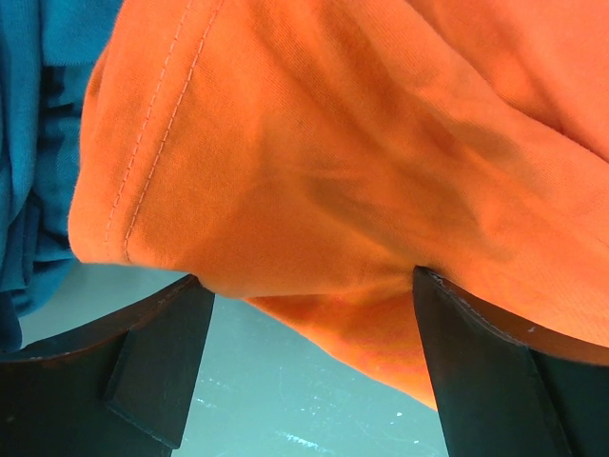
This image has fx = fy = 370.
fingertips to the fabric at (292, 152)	6 cm
